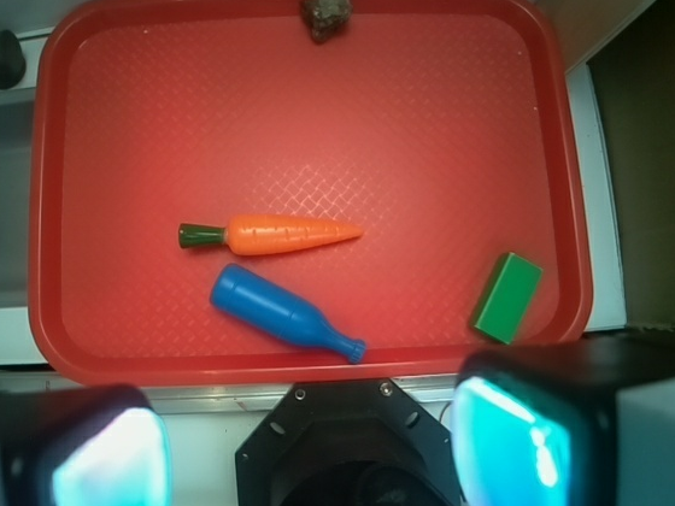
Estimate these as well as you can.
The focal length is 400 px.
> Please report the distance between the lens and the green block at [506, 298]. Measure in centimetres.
29.5
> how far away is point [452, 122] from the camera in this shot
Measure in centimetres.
32.3
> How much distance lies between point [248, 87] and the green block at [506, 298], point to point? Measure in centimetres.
25.7
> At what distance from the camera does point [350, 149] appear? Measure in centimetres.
31.5
